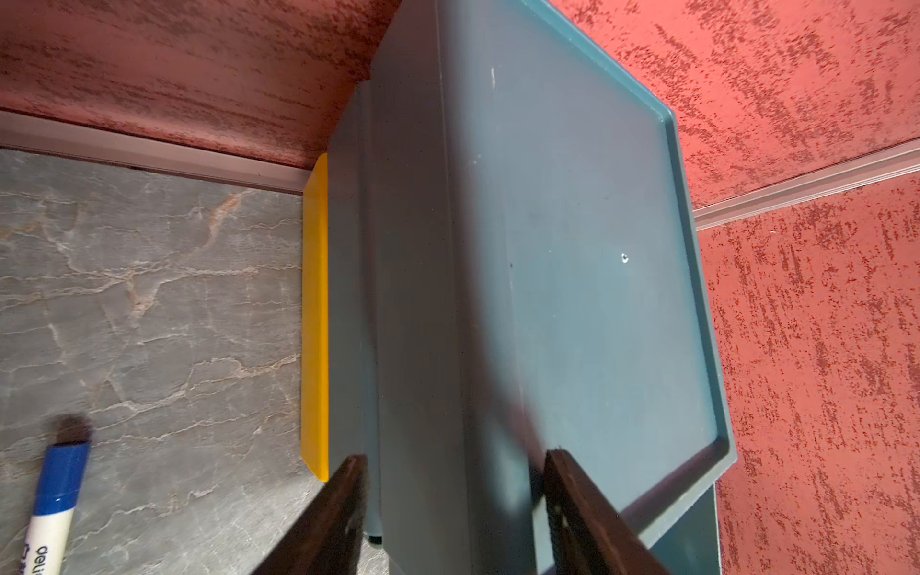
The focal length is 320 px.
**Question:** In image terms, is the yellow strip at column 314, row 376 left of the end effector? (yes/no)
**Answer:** Yes.

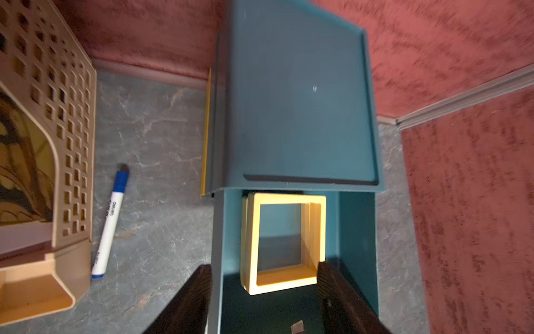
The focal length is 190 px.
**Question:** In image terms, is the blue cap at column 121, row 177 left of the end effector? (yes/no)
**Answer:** Yes.

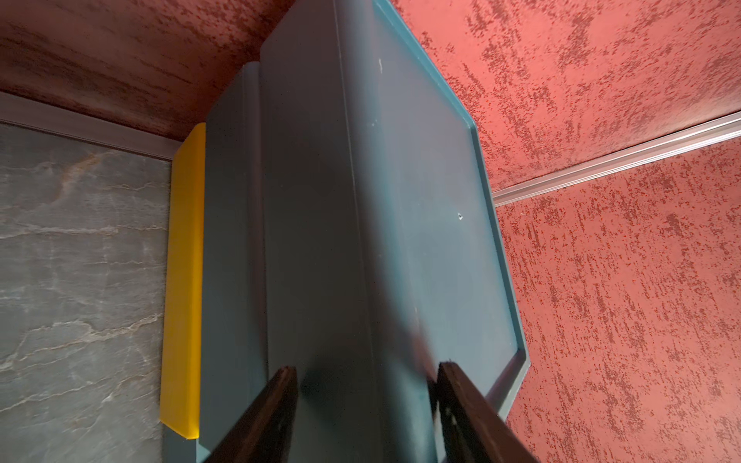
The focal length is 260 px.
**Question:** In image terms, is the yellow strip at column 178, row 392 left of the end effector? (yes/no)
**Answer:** Yes.

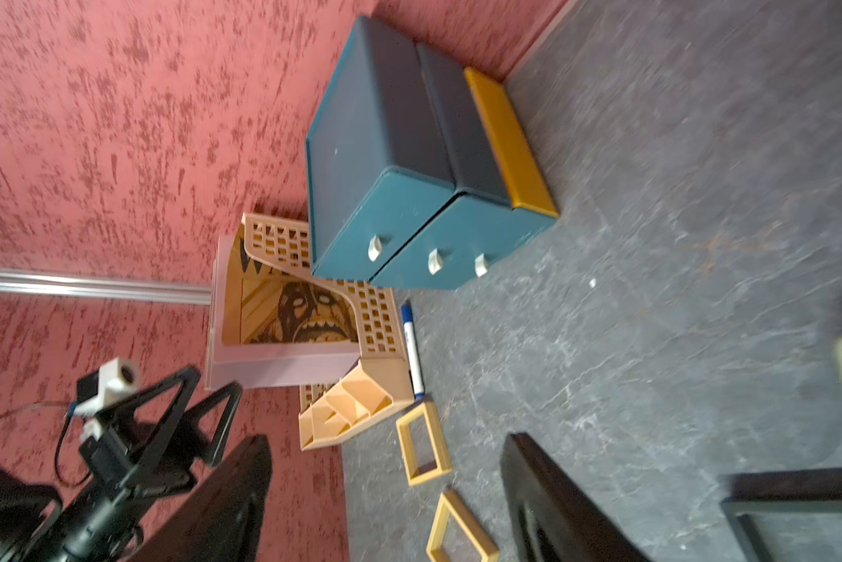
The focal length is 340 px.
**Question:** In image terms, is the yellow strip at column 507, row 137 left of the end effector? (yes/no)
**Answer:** No.

